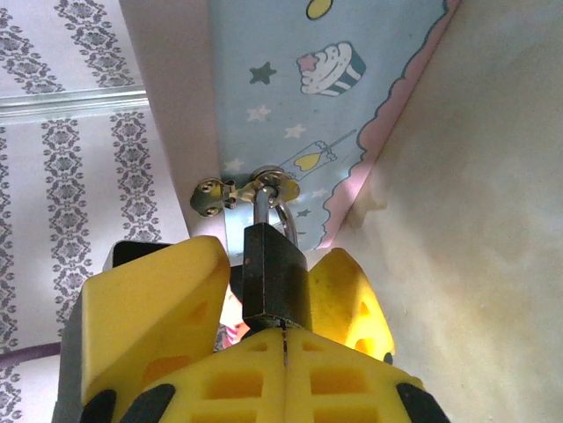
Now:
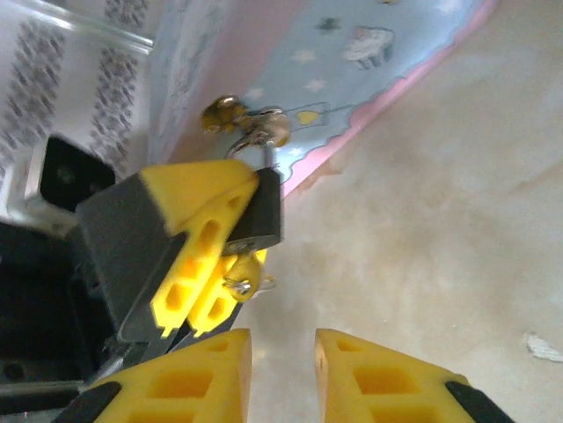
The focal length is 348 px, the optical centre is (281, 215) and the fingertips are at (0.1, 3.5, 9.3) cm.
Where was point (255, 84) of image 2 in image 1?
[226, 158]
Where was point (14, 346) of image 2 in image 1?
out of view
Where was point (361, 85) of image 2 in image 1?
[352, 108]
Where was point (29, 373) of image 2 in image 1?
out of view
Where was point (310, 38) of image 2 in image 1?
[252, 94]
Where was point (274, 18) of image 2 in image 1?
[201, 95]
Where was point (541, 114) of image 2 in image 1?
out of view
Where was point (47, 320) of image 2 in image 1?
out of view
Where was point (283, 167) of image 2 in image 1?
[316, 210]
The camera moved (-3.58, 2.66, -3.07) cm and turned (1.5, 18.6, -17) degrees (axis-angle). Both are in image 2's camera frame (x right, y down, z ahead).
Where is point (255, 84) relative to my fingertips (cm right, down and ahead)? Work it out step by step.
Same point in image 1: (226, 158)
Lens distortion: small
With the camera's turn undone = (226, 158) rotated by (-1.5, -18.6, 17) degrees = (123, 129)
Disparity in x = 123 - 255 = -132 px
Pixels from centre = 123 - 281 = -158 px
Depth = (focal length · move right - pixels from centre · move ahead) / disparity = (348 · (-3.58) - (-158) · (-3.07)) / (-132) = (-1245.84 - 485.06) / (-132) = -1730.9 / (-132) = 13.1 cm
Right of the camera = (x - centre x) · depth / focal length = (255 - 281) · 13.1 / 348 = -1.0 cm
Down from the camera = (y - centre y) · depth / focal length = (84 - 215) · 13.1 / 348 = -4.9 cm
Offset = (right, down, depth) - fingertips = (-1.0, -4.9, 13.1) - (0.1, 3.5, 9.3) = (-1.1, -8.4, 3.8) cm
Between the fingers? no
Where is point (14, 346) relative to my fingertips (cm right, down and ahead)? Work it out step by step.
Same point in image 1: out of view, so can't triangulate
Depth ≈ 10.5 cm
Right of the camera ≈ -8.2 cm
Down from the camera ≈ 4.0 cm
Offset = (right, down, depth) - fingertips = (-8.2, 4.0, 10.5) - (0.1, 3.5, 9.3) = (-8.3, 0.5, 1.2) cm
Between the fingers? no
